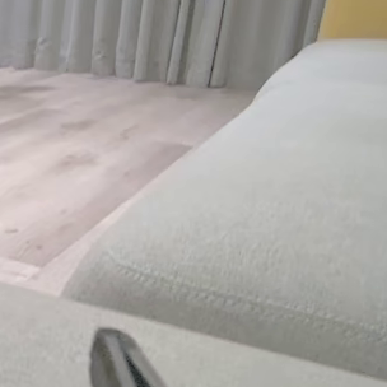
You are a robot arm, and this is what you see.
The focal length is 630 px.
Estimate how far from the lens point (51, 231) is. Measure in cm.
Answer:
The camera is 143.3 centimetres from point (51, 231).
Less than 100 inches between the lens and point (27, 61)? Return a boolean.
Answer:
false
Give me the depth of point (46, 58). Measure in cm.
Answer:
About 381.4 centimetres from the camera.
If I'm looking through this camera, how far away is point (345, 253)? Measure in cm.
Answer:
53.8 centimetres or so.
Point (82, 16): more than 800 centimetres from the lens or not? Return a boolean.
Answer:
false
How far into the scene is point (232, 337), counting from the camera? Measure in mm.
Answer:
It's 484 millimetres away.
